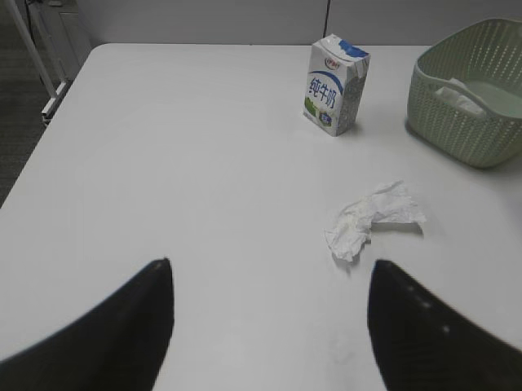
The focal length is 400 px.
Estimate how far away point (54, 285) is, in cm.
38.8
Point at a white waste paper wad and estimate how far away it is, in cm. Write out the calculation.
Position in the image: (390, 204)
Edges: (327, 244), (411, 198)
Span in pixels = sqrt((411 - 327)^2 + (244 - 198)^2) = 96 px
True span ≈ 10.6 cm
Depth = focal length * true span / span in pixels = 400 * 10.6 / 96 = 44.2 cm
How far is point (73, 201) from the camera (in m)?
0.458
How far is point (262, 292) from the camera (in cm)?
38.2
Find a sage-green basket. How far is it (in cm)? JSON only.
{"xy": [481, 56], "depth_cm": 57.5}
